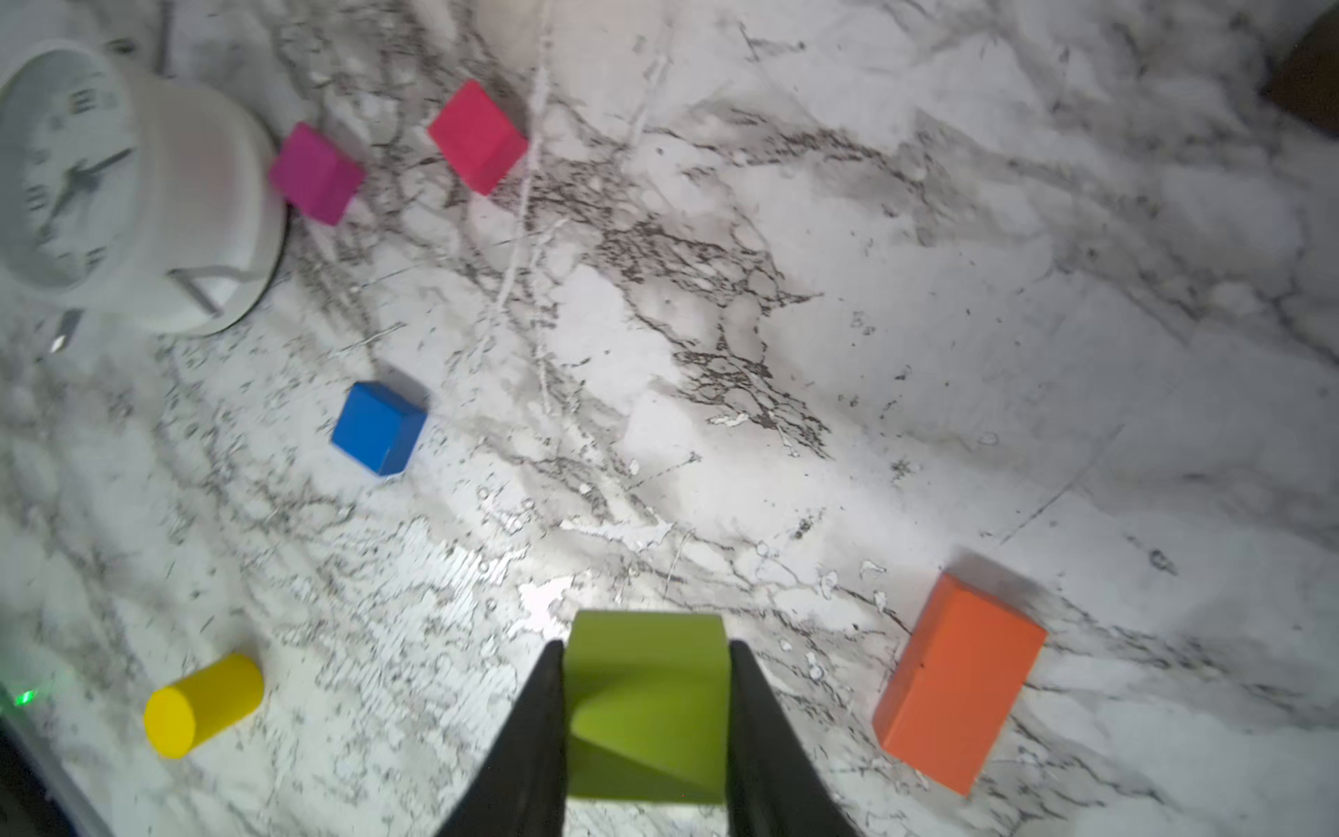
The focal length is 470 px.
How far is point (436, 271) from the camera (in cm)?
21.5
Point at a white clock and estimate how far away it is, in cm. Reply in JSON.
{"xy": [141, 204], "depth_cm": 18.3}
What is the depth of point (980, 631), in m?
0.155
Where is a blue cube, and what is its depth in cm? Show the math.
Location: (379, 425)
Opposite edges: (342, 413), (414, 444)
Size in the image = sqrt((414 - 342)**2 + (444 - 413)**2) = 78 px
Real size ~ 3.3 cm
Depth = focal length * real size / size in the image = 470 * 3.3 / 78 = 19.9 cm
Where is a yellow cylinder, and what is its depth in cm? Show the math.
Location: (211, 699)
Opposite edges: (186, 677), (220, 731)
Size in the image = sqrt((220 - 186)**2 + (731 - 677)**2) = 64 px
Real size ~ 2.8 cm
Depth = focal length * real size / size in the image = 470 * 2.8 / 64 = 20.6 cm
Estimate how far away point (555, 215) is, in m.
0.203
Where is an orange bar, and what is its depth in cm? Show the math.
Location: (973, 646)
Opposite edges: (915, 768), (996, 599)
Size in the image = sqrt((996 - 915)**2 + (768 - 599)**2) = 187 px
Real size ~ 6.0 cm
Depth = focal length * real size / size in the image = 470 * 6.0 / 187 = 15.1 cm
